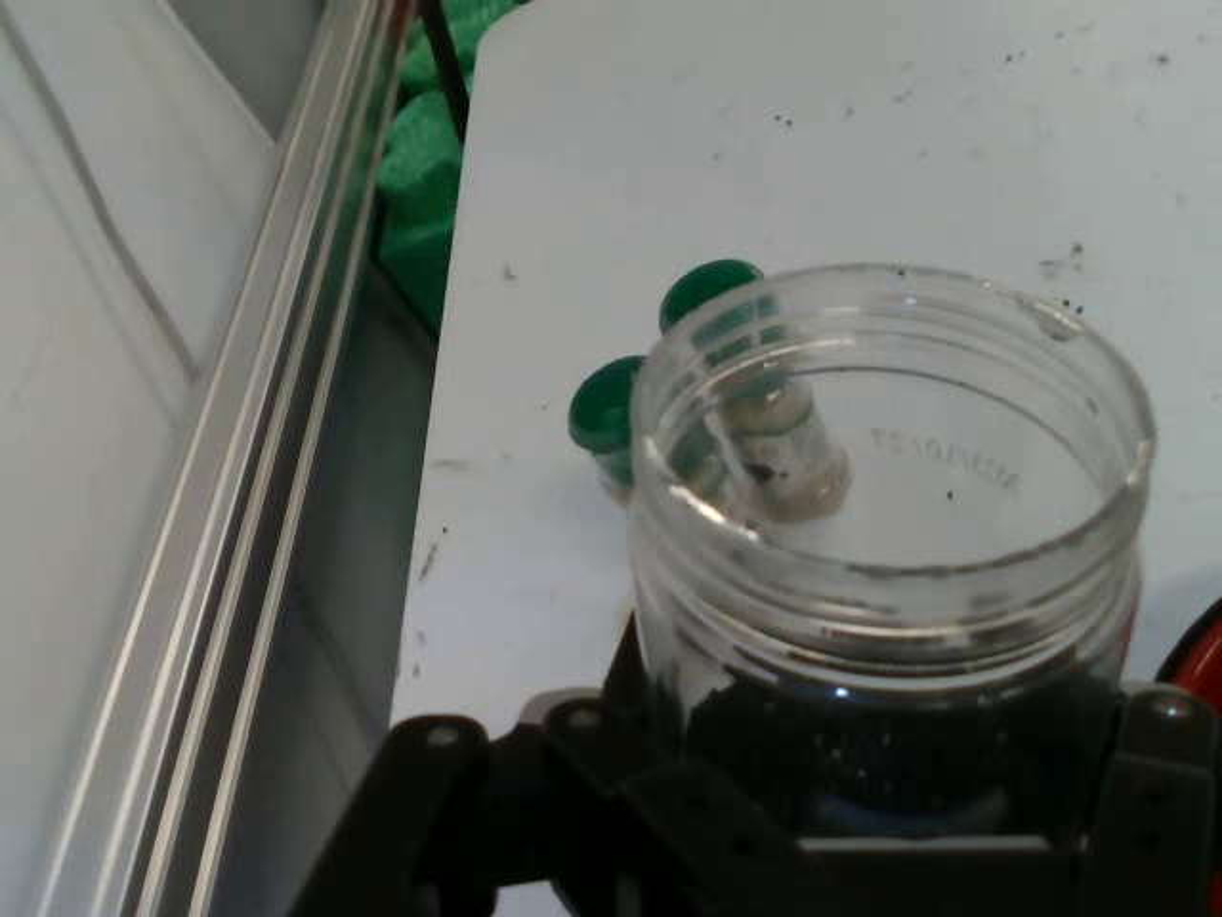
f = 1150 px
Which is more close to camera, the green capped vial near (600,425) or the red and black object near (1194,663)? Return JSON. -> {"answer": "red and black object"}
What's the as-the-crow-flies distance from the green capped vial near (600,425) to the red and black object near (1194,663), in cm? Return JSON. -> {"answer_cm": 17.0}
